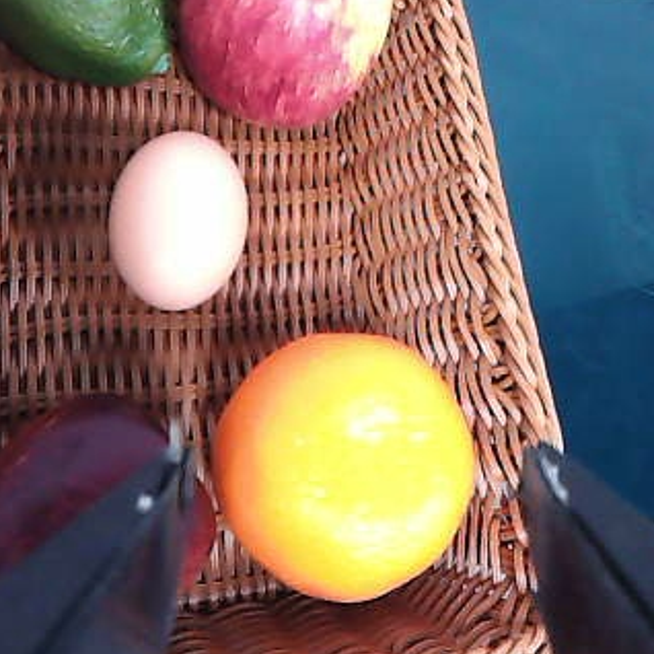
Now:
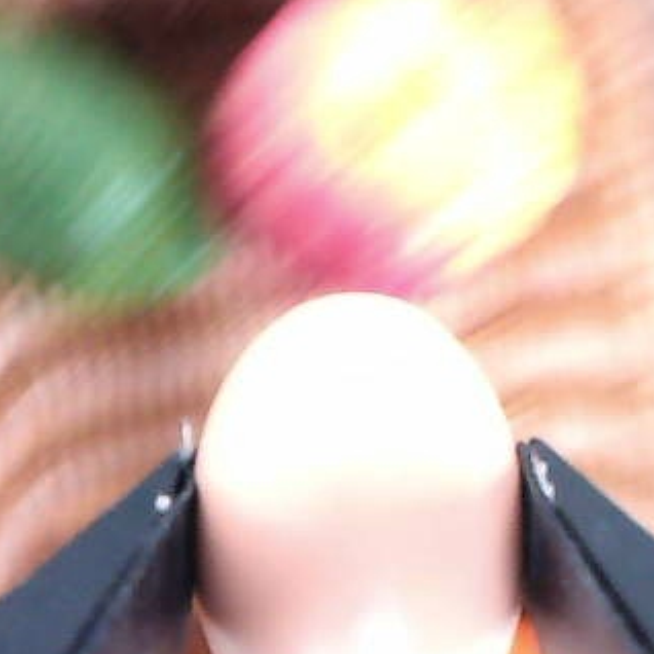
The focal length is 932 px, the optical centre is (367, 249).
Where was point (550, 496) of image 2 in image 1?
on the gripper
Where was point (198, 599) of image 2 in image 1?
on the gripper
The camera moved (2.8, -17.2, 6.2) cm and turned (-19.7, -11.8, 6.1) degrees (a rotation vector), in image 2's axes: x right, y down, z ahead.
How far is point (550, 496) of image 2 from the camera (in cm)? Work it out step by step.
In image 1: it moves with the camera, so can't triangulate
Depth ≈ 10.9 cm
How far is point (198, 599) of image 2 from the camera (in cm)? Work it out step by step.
In image 1: it moves with the camera, so can't triangulate
Depth ≈ 11.6 cm
